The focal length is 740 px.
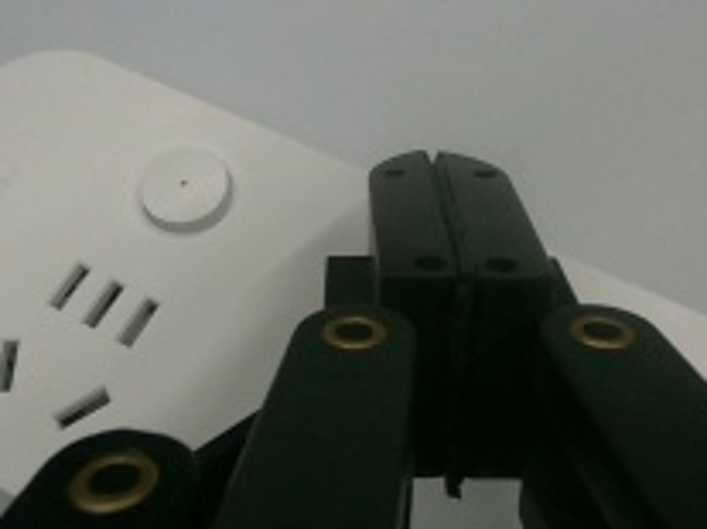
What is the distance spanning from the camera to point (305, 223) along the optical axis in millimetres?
116

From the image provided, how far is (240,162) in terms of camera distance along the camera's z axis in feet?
0.40

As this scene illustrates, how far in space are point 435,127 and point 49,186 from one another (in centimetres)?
8.0

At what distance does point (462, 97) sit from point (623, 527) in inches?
4.78

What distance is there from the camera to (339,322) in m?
0.08

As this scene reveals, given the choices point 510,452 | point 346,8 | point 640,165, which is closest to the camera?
point 510,452

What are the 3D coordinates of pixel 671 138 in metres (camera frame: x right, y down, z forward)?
(0.069, -0.027, 0.158)

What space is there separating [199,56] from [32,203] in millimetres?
67

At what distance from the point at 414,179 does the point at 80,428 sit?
0.06 meters

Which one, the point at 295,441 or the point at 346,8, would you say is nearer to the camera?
the point at 295,441

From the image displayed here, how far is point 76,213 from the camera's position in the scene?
0.12 meters

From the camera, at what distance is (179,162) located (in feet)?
0.40

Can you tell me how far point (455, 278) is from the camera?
8.1cm

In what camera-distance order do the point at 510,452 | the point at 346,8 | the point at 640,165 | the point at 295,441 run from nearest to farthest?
1. the point at 295,441
2. the point at 510,452
3. the point at 640,165
4. the point at 346,8

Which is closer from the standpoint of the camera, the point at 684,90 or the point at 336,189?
the point at 336,189

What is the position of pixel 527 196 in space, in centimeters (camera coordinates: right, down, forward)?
(3.6, -1.4, 15.2)

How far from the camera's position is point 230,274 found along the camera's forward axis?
0.11m

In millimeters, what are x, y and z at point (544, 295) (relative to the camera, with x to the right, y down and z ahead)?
(21, 3, 82)

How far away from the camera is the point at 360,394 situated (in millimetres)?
67

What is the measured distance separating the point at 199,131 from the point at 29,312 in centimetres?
3.9

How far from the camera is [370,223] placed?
0.311 feet

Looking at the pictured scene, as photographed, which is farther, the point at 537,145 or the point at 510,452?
the point at 537,145

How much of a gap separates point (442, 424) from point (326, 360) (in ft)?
0.07
